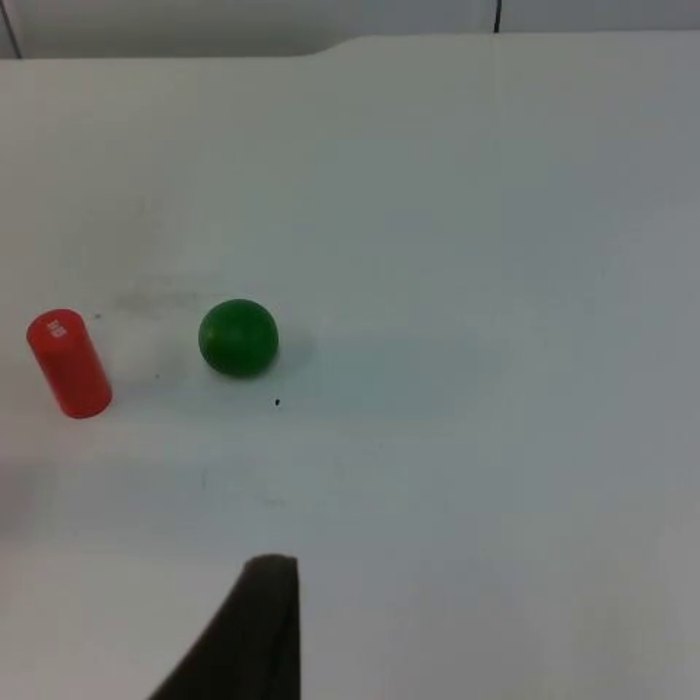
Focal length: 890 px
Question: If the robot picked up the ball, which horizontal direction would it need to carry it to reach the cylinder?
Answer: Left

Question: Is the cylinder too wide for the jaws at an opening of 1.2 centimeters?
Answer: Yes

Question: Is the ball more than 10 centimeters wide?
Answer: No

